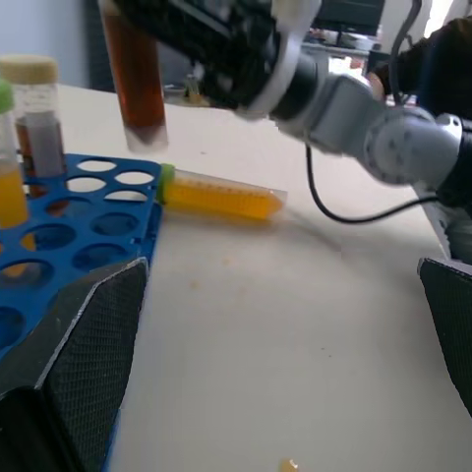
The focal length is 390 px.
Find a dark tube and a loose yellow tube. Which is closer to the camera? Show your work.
Dark tube: at (35, 119), depth: about 25.2 cm
Loose yellow tube: at (220, 194), depth: about 34.2 cm
Compare the depths: 25.2 < 34.2
Closer to the camera: dark tube
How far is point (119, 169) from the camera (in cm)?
29.3
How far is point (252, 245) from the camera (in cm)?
31.1
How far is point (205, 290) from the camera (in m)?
0.258
